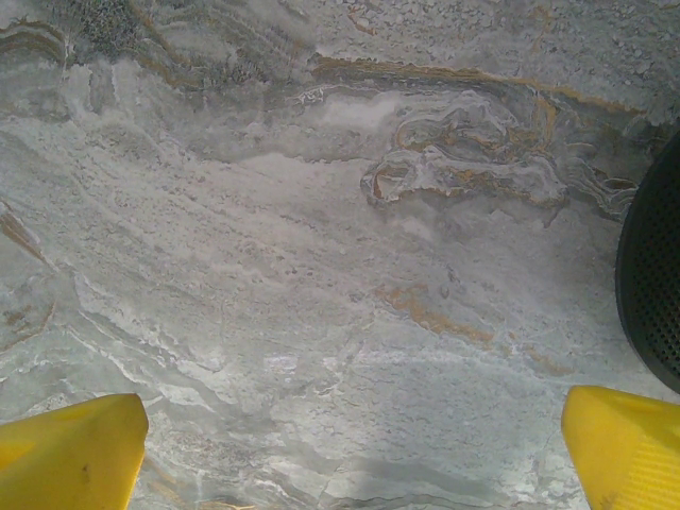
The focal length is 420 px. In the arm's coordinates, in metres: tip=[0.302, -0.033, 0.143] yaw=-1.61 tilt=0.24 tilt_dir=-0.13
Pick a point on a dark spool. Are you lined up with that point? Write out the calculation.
Dark spool: at (653, 281)
Where the gripper would land: (345, 271)
Offset right in the picture ≈ 0.166 m
Offset up in the picture ≈ -0.007 m
Picture right, in the arm's axes = (cos(yaw), sin(yaw)) = (cos(-1.61), sin(-1.61)) = (-0.039, -0.999)
Picture up, in the arm's axes = (-sin(yaw), cos(yaw)) = (0.999, -0.039)
Move = offset right × picture right + offset up × picture up = 0.166 × (-0.039, -0.999) + (-0.007) × (0.999, -0.039) = (-0.013, -0.166) m
New position = tip + move = (0.302, -0.033) + (-0.013, -0.166) = (0.289, -0.199) m
Length of the move = √((-0.013)² + (-0.166)²) = 0.167 m
Lined up (within 0.02 m)? 0.167 ≥ 0.02, so no
